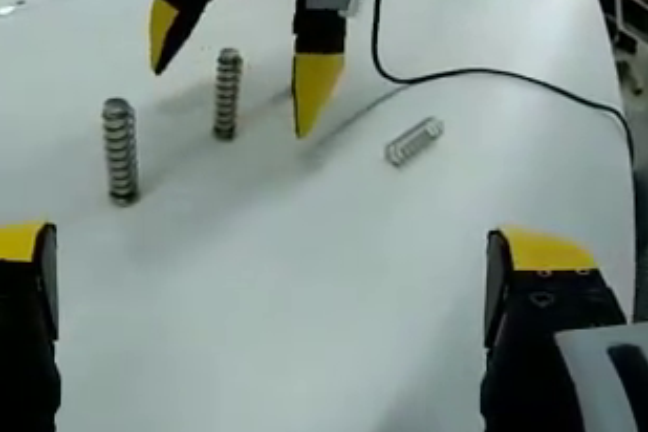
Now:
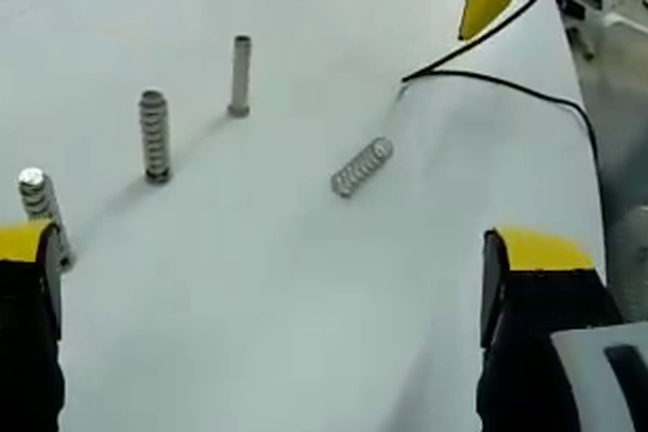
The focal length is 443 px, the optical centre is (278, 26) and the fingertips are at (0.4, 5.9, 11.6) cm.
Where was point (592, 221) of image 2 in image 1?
[624, 221]
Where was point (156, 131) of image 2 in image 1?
[229, 88]
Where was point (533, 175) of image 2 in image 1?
[568, 175]
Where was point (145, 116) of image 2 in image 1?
[221, 72]
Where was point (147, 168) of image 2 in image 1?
[215, 124]
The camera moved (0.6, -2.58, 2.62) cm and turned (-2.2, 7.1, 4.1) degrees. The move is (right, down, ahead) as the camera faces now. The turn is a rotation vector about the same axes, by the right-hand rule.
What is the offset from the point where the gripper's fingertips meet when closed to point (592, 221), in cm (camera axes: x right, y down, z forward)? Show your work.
In image 1: (624, 221)
Lens distortion: too large to triangulate
Depth by eye ≈ 21.3 cm
Right of the camera ≈ 20.4 cm
Down from the camera ≈ 12.7 cm
From the fingertips = (right, down, depth) - fingertips = (20.4, 12.7, 21.3) - (0.4, 5.9, 11.6) = (20.0, 6.8, 9.7) cm
Between the fingers? no
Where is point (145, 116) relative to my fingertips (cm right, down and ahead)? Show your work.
In image 1: (221, 72)
Lens distortion: small
With the camera's turn undone = (221, 72) rotated by (2.2, -7.1, -4.1) degrees = (167, 62)
Parallax in y = 62 - 116 = -54 px
Pixels from centre = 62 - 26 = 36 px
Depth = (focal length * move down - pixels from centre * move ahead) / parallax = (443 * (-2.58) - 36 * 2.62) / (-54) = (-1142.94 - 94.32) / (-54) = -1237.26 / (-54) = 22.9 cm
Right of the camera ≈ -7.1 cm
Down from the camera ≈ 4.9 cm
From the fingertips = (right, down, depth) - fingertips = (-7.1, 4.9, 22.9) - (0.4, 5.9, 11.6) = (-7.5, -1.0, 11.3) cm
Between the fingers? no
